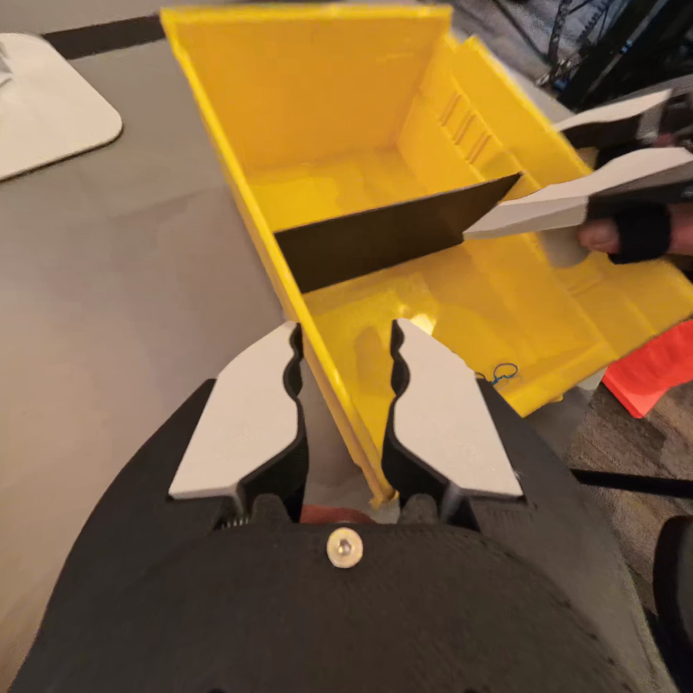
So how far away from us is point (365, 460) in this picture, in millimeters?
About 127 millimeters.
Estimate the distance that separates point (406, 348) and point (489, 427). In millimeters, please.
39 millimeters
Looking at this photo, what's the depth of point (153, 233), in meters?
I'd estimate 0.234 meters.
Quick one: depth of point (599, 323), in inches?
It's about 8.1 inches away.
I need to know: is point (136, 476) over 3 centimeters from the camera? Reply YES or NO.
YES
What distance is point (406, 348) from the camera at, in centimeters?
10.5 centimeters or so.
